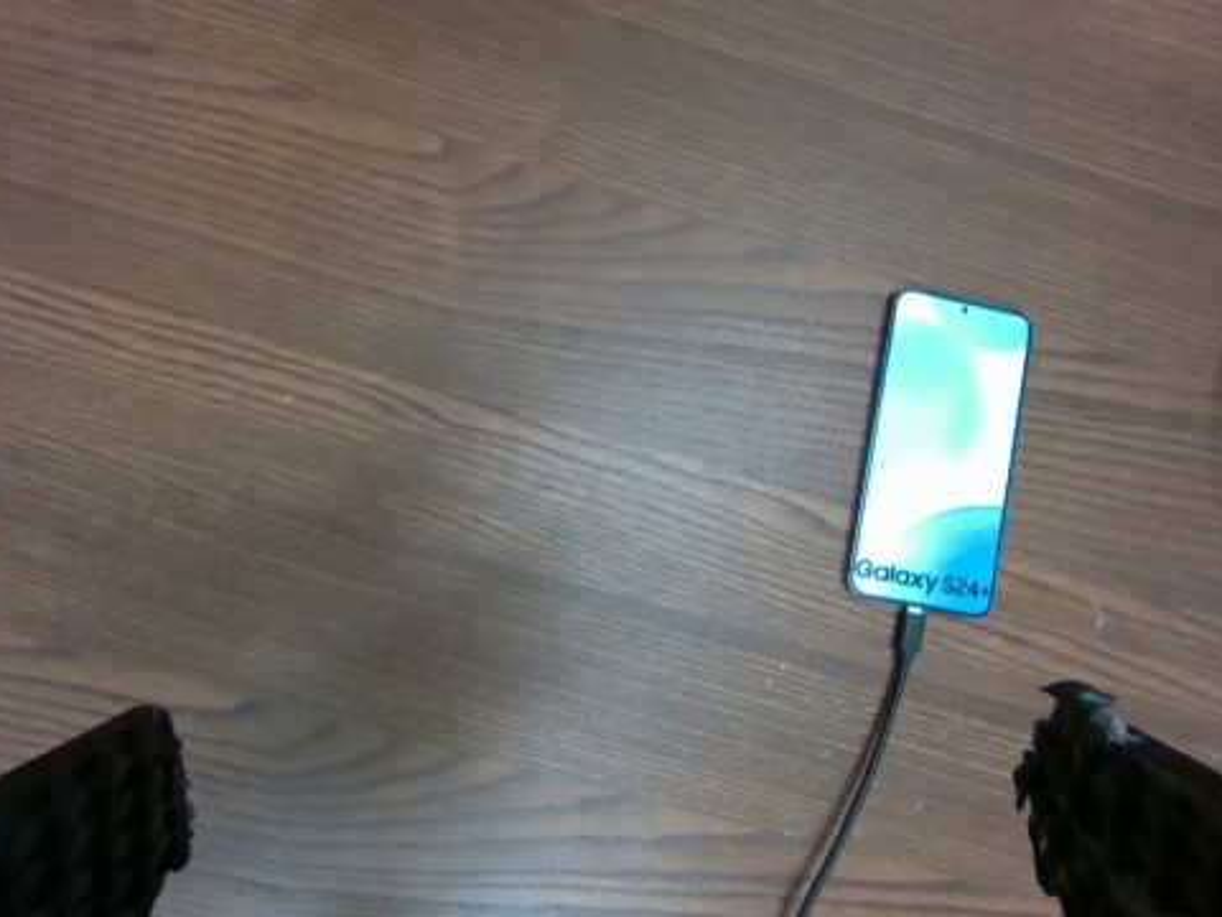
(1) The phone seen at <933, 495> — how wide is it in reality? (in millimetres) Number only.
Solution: 74
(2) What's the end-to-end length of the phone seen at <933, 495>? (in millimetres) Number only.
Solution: 155
